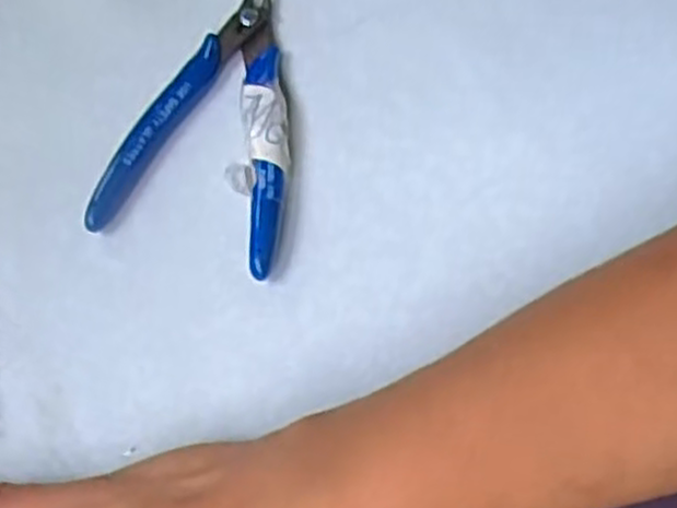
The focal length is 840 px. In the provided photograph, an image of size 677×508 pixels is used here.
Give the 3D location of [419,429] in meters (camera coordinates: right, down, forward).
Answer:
(0.022, 0.048, 0.228)

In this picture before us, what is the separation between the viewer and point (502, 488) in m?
0.225

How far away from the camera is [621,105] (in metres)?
0.327

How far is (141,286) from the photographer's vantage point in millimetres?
299

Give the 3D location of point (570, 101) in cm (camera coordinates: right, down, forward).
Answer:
(8.8, -5.7, 32.9)

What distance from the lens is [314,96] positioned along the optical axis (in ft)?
1.079

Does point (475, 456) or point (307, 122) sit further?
point (307, 122)

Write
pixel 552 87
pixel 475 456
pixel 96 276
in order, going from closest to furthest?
pixel 475 456 → pixel 96 276 → pixel 552 87

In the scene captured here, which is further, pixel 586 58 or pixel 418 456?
pixel 586 58

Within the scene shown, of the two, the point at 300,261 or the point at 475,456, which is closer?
the point at 475,456

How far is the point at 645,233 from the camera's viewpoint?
301 millimetres

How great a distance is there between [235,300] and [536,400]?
4.52 inches

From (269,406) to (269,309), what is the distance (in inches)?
1.38

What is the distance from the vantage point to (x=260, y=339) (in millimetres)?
289

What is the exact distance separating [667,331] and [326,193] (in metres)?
0.131

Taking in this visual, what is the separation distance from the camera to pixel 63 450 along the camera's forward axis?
0.274 m

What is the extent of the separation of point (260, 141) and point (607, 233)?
126 millimetres

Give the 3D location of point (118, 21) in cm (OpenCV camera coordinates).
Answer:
(-9.0, -9.5, 35.1)

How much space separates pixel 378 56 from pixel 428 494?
185mm

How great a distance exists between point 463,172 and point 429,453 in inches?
4.99

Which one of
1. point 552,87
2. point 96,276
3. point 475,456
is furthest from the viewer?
point 552,87

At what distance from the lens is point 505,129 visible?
32.6 cm

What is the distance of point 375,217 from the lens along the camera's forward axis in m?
0.310
